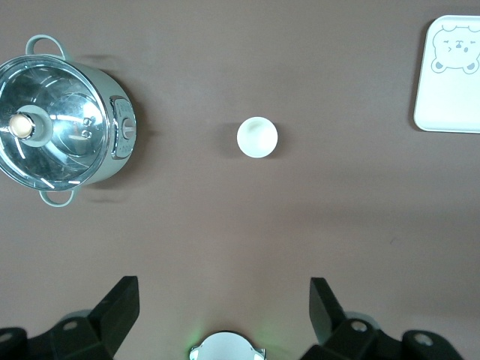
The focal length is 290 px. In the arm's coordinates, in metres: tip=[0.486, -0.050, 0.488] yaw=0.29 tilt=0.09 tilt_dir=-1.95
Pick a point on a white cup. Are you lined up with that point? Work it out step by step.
White cup: pixel (257, 135)
Going straight down, the gripper lands at: (250, 176)
Gap right in the image: about 0.017 m
Gap up in the image: about 0.090 m
Image right, in the arm's axes = (cos(yaw), sin(yaw)) = (cos(0.29), sin(0.29)) = (0.958, 0.286)
Image up, in the arm's axes = (-sin(yaw), cos(yaw)) = (-0.286, 0.958)
Move = gap right * image right + gap up * image up = 0.017 * (0.958, 0.286) + 0.090 * (-0.286, 0.958) = (-0.009, 0.091) m
New position = tip + move = (0.486, -0.050) + (-0.009, 0.091) = (0.477, 0.041) m
Length of the move = sqrt((-0.009)^2 + 0.091^2) = 0.091 m
Lined up (within 0.02 m)? 0.091 >= 0.02, so no
